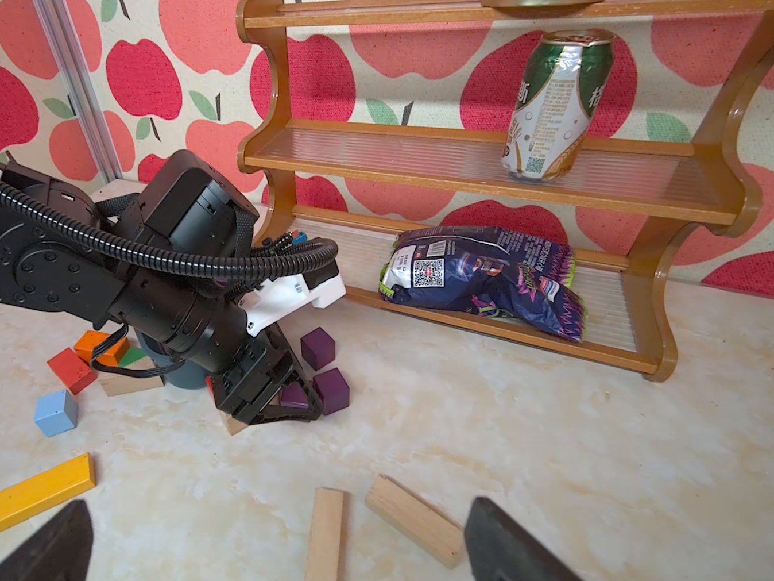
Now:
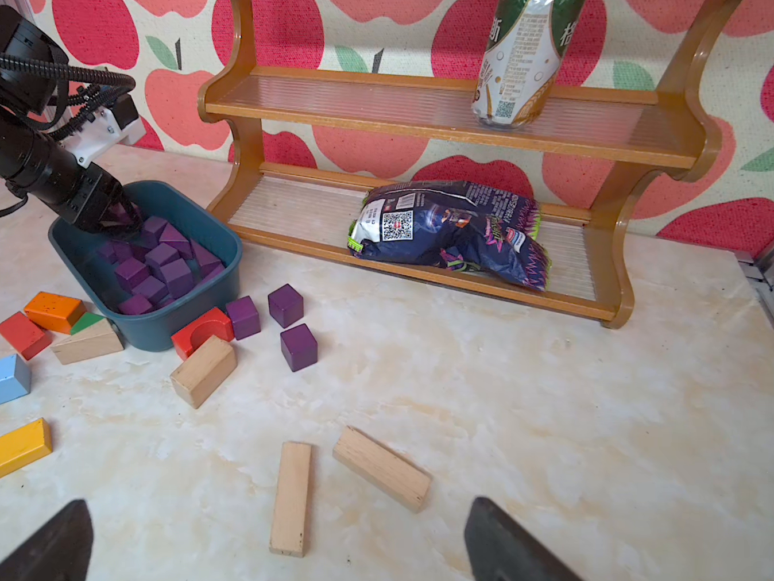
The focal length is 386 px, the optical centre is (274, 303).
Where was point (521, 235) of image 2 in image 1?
[554, 284]
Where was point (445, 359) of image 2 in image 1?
[478, 408]
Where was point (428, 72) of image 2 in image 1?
[457, 122]
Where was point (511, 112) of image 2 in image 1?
[542, 168]
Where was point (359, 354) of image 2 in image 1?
[391, 400]
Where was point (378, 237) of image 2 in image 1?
[408, 283]
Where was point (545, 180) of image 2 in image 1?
[579, 225]
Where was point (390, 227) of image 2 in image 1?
[421, 274]
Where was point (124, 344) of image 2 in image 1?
[163, 381]
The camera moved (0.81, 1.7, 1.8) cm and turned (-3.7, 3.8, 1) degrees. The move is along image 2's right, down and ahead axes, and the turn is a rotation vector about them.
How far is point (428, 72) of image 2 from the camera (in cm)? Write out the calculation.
In image 1: (457, 122)
Lens distortion: small, but non-square pixels can throw off triangulation
Depth by eye ≈ 52.0 cm
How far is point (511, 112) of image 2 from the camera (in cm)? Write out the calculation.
In image 1: (542, 168)
Lens distortion: small, but non-square pixels can throw off triangulation
Depth by eye ≈ 36.1 cm
